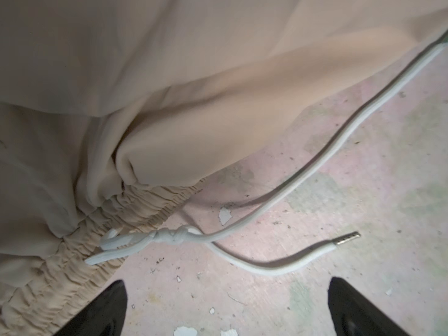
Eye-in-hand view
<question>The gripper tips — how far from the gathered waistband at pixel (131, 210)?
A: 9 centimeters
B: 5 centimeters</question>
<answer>A</answer>
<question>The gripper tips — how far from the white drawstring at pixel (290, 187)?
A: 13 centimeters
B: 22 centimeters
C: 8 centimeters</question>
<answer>C</answer>
